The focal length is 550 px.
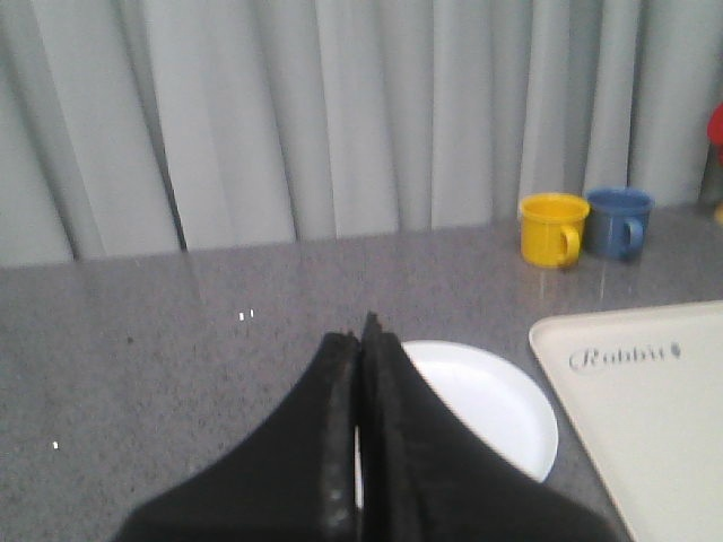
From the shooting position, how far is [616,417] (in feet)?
1.418

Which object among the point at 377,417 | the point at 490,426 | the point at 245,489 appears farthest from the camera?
the point at 490,426

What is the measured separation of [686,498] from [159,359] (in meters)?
0.462

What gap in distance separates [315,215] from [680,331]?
1.487 ft

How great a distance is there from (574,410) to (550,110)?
40.4cm

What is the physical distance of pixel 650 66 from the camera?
711 millimetres

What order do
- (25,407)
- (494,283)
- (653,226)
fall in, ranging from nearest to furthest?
(25,407) → (494,283) → (653,226)

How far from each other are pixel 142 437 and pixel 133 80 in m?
0.422

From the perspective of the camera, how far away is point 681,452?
396 millimetres

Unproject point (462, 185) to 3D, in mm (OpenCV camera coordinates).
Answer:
(135, -81, 748)

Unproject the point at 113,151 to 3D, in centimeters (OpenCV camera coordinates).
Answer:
(-31.1, -11.8, 69.7)

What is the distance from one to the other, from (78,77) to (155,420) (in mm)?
417

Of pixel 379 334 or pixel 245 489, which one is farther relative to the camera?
pixel 379 334

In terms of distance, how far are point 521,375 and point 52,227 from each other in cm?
63.0

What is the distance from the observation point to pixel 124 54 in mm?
656

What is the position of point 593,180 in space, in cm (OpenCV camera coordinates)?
(31.5, -9.0, 75.9)

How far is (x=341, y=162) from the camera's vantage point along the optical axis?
72.0 cm

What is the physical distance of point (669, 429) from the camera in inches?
16.32

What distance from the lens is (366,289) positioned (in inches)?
25.16

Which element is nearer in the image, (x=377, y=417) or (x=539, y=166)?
(x=377, y=417)

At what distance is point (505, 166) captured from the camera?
754 millimetres

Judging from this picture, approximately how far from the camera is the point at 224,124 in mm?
687

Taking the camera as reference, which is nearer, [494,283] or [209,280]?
[494,283]
